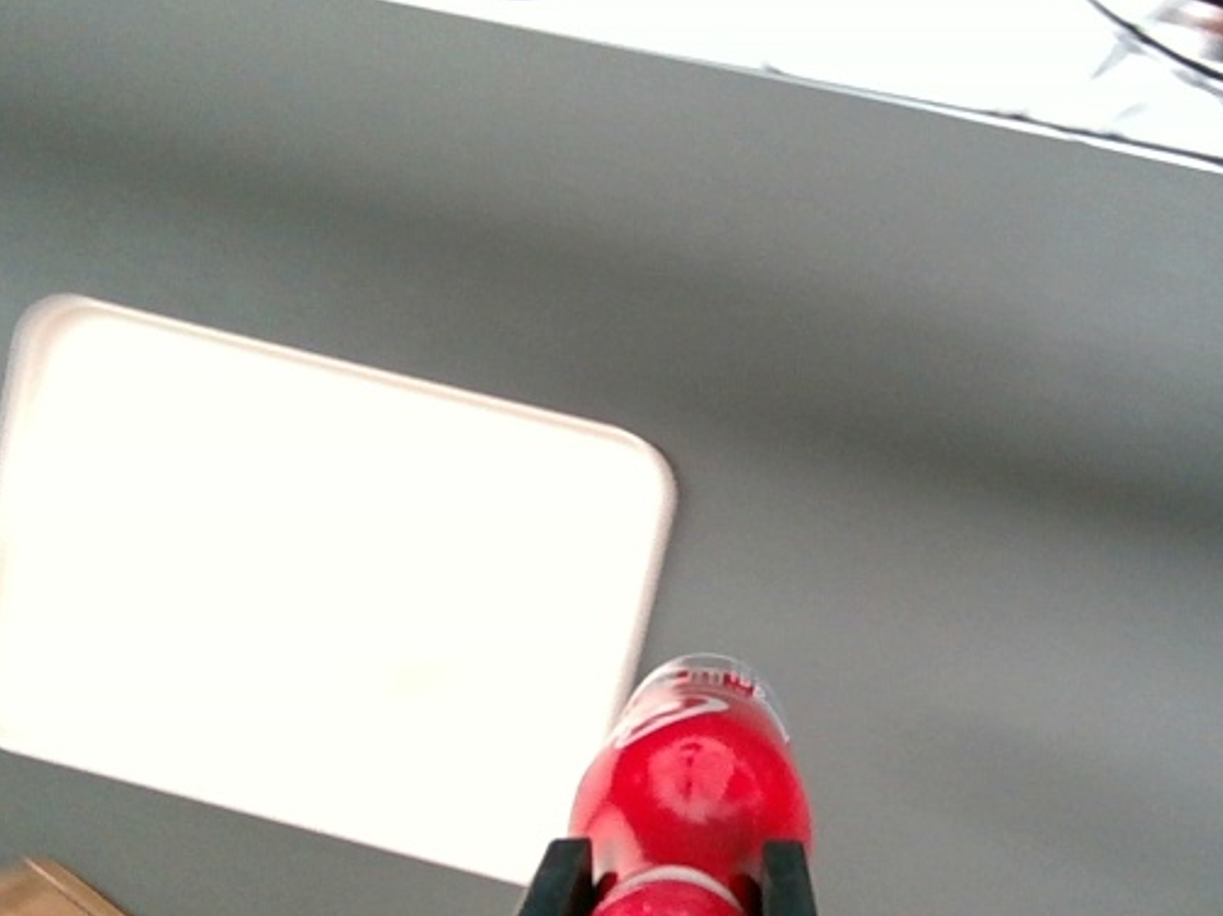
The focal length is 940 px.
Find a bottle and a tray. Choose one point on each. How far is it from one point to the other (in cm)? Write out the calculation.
Bottle: pixel (688, 790), depth ≈ 15.9 cm
Tray: pixel (300, 583), depth ≈ 53.3 cm
Gap across the image ≈ 23.6 cm
Depth gap = 53.3 − 15.9 = 37.4 cm
Total distance = √(gap across the image² + depth gap²) = √(23.6² + 37.4²) = 44.2 cm
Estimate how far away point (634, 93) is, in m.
0.515
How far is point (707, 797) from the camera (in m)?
0.158
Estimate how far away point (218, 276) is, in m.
0.525
